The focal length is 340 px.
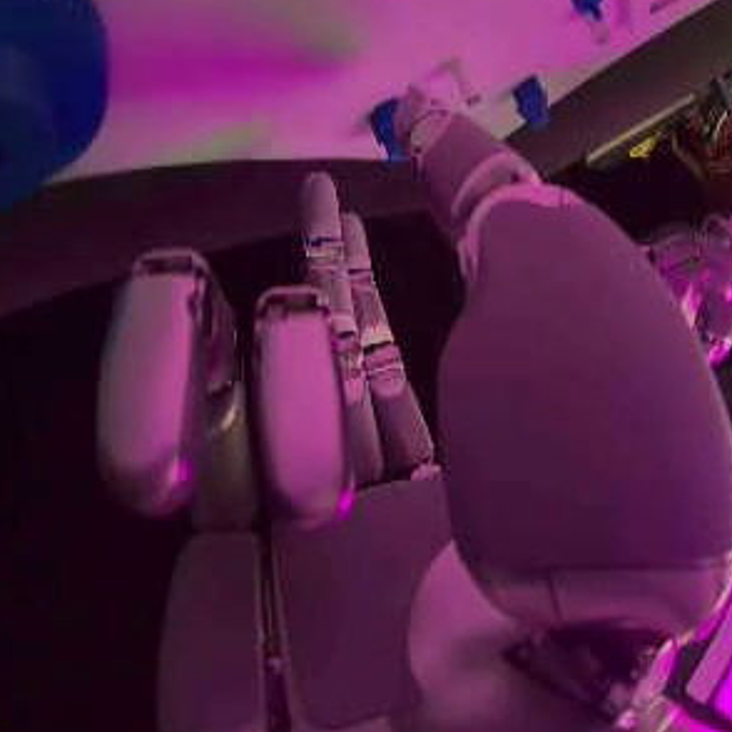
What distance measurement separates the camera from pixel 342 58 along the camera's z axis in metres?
0.10

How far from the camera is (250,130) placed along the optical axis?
4.76 inches

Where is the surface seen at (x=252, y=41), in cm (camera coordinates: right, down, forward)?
(-3.9, -7.5, 7.9)

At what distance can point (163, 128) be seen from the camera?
3.80 inches

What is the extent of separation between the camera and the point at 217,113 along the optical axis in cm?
10.3

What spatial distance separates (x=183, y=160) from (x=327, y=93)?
0.211 feet

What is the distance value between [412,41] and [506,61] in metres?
0.07

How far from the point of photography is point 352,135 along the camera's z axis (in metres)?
0.16

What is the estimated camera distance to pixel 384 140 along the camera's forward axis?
146 millimetres

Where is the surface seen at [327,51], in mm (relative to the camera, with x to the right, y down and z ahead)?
(-18, -85, 95)

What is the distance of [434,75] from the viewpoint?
129mm

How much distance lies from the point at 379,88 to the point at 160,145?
9.3cm

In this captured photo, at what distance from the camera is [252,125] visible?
0.389ft

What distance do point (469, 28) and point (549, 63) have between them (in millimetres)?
86

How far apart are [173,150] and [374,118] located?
0.302 ft

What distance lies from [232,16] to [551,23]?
144mm

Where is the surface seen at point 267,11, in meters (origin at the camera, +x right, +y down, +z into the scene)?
(-0.033, -0.076, 0.071)

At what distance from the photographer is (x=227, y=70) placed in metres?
0.09
